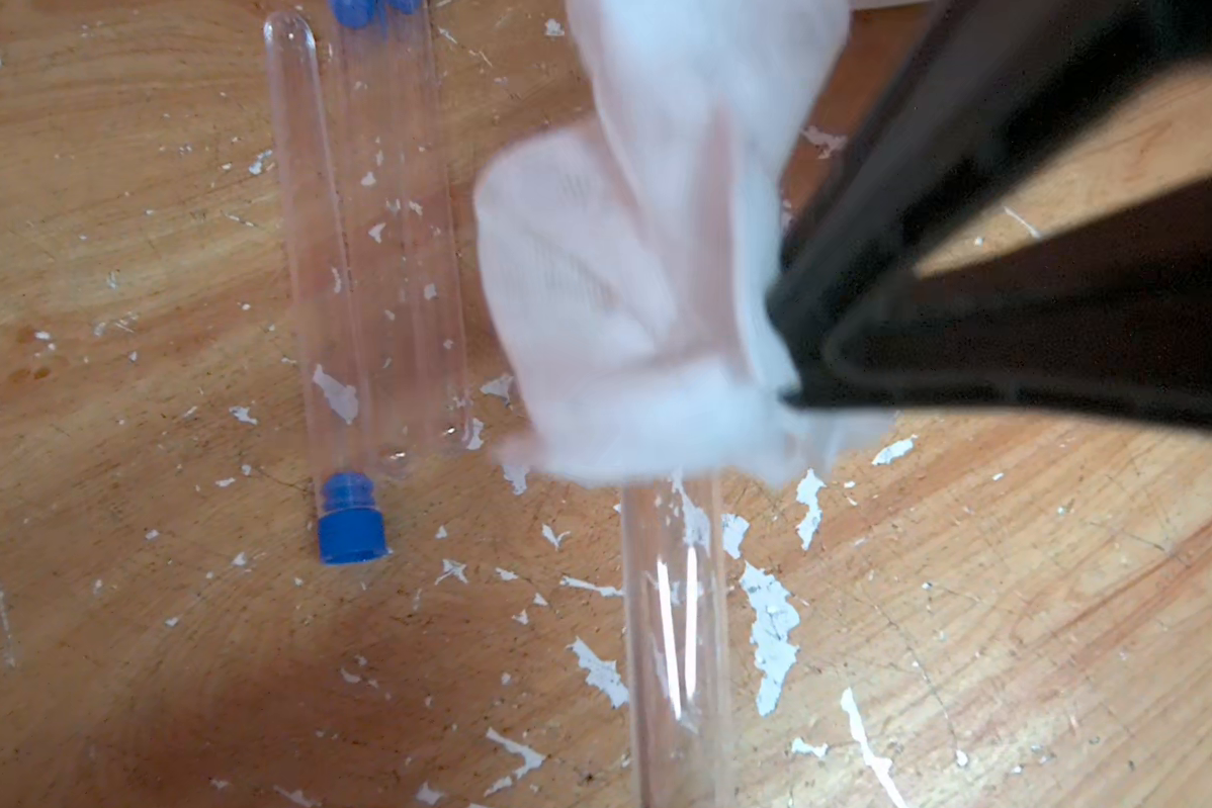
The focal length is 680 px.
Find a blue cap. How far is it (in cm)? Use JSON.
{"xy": [352, 537], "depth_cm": 17.5}
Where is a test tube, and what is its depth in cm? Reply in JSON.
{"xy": [338, 402], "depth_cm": 19.1}
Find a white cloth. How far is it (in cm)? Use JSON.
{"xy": [702, 31], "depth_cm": 9.1}
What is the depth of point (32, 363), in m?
0.185
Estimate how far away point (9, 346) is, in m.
0.185
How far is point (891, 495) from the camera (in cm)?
21.1
